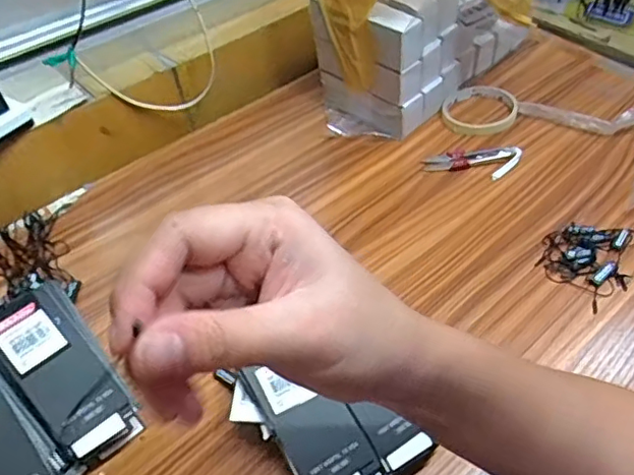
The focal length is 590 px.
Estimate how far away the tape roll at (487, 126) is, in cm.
68.8
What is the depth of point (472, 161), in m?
0.628
